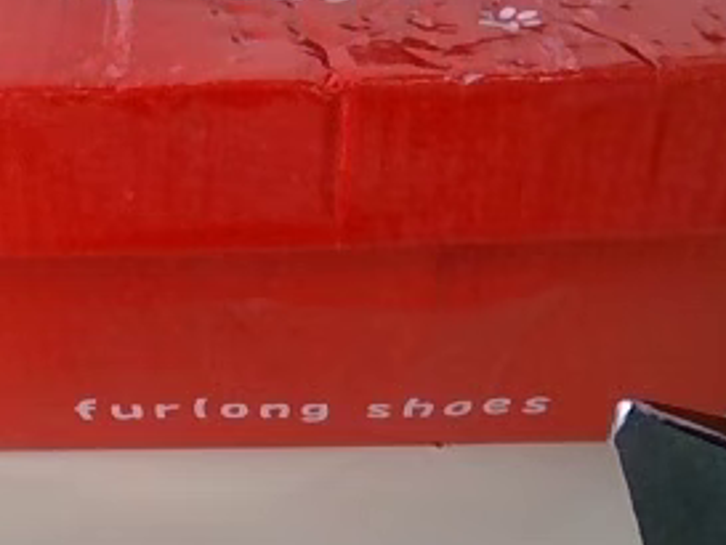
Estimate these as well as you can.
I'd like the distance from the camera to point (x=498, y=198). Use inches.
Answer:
6.0 in
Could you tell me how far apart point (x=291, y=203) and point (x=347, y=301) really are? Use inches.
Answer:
1.0 in
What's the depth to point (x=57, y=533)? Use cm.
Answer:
17.0 cm
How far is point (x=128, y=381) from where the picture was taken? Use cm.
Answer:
17.3 cm
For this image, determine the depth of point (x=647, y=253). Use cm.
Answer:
16.8 cm
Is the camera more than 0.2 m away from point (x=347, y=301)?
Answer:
no
